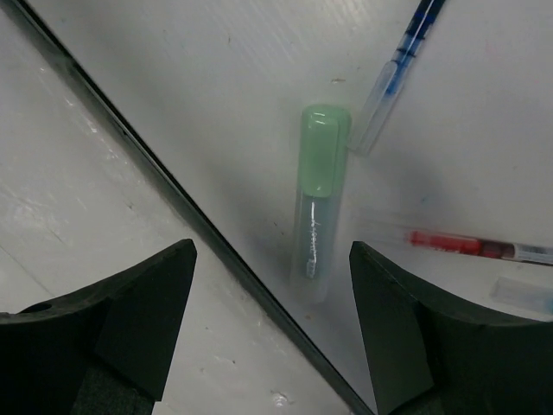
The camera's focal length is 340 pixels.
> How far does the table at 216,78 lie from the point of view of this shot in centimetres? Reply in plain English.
The table at 216,78 sits about 17.9 cm away.
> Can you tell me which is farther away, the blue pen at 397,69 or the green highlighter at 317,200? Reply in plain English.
It would be the green highlighter.
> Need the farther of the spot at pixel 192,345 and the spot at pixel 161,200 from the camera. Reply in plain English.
the spot at pixel 192,345
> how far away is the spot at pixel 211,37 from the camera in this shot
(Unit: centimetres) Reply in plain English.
About 17.2 cm from the camera.
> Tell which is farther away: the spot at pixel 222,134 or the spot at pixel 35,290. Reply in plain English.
I think the spot at pixel 35,290.
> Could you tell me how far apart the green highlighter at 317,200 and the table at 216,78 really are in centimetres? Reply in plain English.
Straight line: 8.6 cm.
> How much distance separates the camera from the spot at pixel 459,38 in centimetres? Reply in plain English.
It's about 15.3 cm away.
